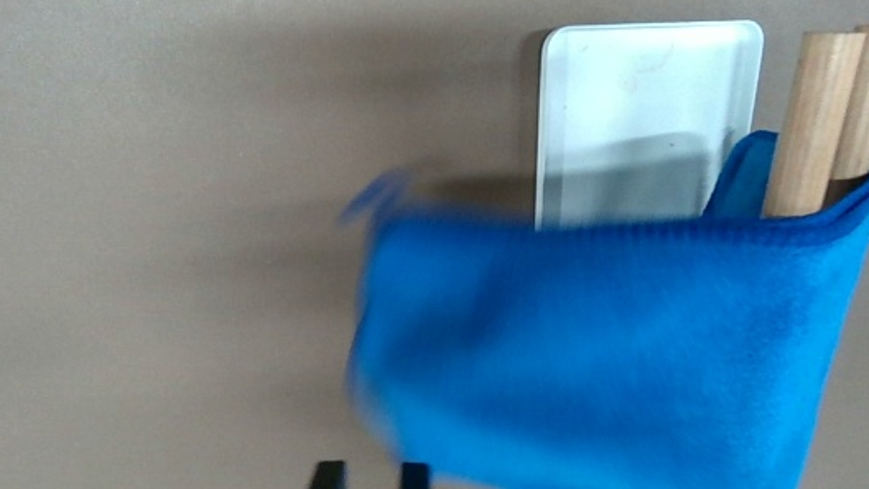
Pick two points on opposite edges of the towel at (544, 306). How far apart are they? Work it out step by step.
True size ≈ 16.8 cm
Edge pixels: (369, 255), (824, 388)
Apparent size = √((824 - 369)² + (388 - 255)²) = 474 px
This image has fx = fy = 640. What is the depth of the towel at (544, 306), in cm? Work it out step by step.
Depth = focal length × true size / apparent size = 640 × 16.8 / 474 = 22.7 cm
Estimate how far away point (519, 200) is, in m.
0.318
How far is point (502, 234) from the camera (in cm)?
22.8
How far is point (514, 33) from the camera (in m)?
0.290
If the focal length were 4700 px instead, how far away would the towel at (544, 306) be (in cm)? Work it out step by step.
Depth = focal length × true size / apparent size = 4700 × 16.8 / 474 = 166.6 cm
